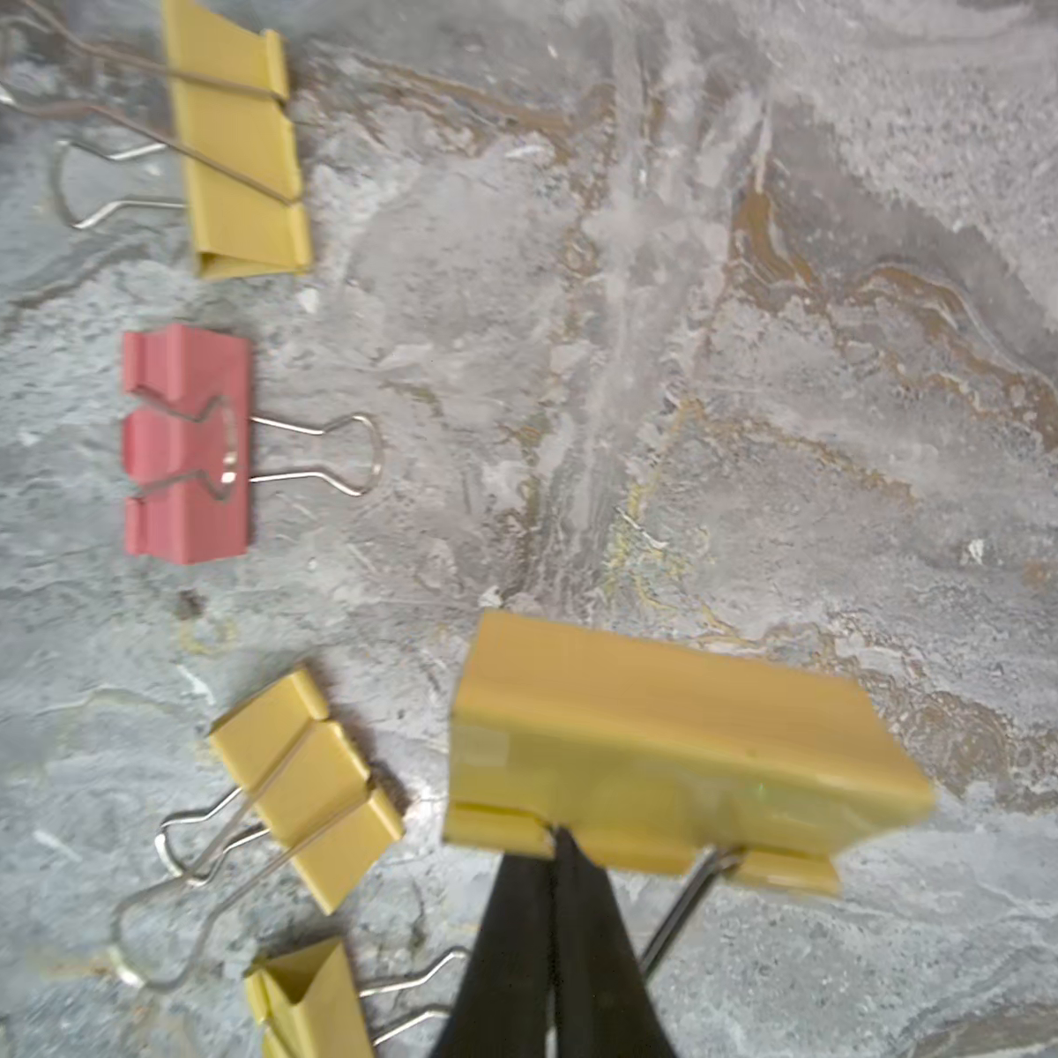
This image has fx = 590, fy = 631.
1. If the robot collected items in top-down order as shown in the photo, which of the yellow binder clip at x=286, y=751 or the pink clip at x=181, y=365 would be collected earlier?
The pink clip.
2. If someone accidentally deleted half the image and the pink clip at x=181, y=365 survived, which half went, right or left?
Right.
